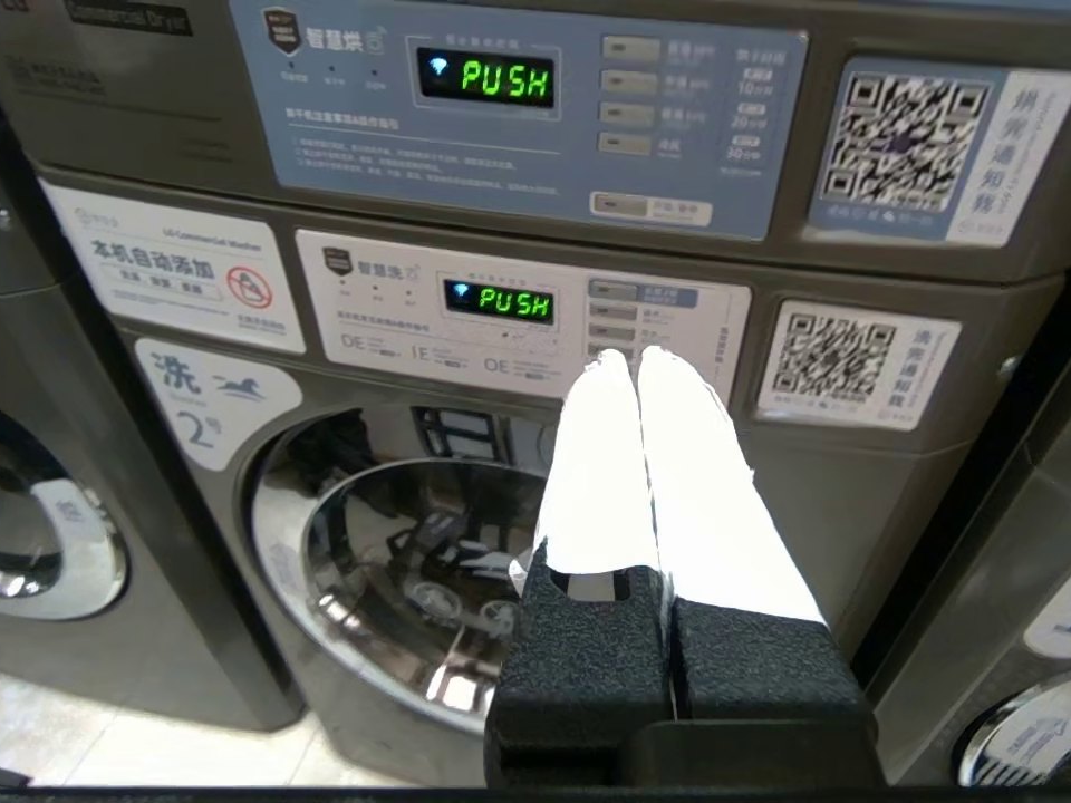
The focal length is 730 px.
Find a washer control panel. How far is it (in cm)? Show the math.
Pixel: (517, 312)
Endpoints: (312, 298), (738, 353)
Size in pixels = sqrt((738 - 312)**2 + (353 - 298)**2) = 430 px
Real size ~ 27.9 cm
Distance = focal length * real size / size in pixels = 730 * 27.9 / 430 = 47.4 cm
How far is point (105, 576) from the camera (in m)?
0.88
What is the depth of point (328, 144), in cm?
40.3
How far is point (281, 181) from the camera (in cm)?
42.6
